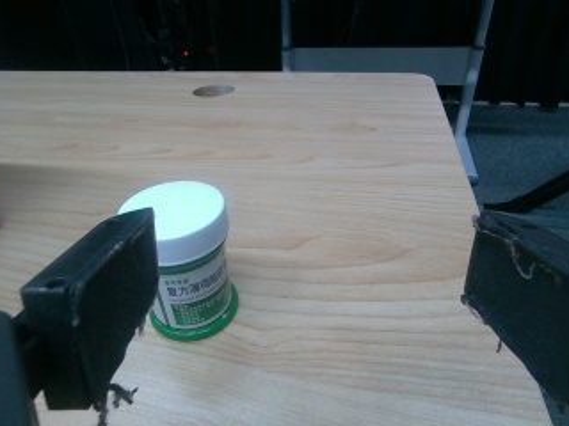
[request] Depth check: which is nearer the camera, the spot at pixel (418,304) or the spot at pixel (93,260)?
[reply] The spot at pixel (93,260).
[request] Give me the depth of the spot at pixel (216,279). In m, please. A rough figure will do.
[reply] ~0.15 metres.
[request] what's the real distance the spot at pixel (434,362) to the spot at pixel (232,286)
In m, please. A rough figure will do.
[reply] ~0.09 metres.
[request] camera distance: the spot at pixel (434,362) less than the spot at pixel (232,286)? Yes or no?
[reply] Yes.
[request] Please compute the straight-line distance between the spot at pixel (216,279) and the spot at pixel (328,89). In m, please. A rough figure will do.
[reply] ~0.34 metres.
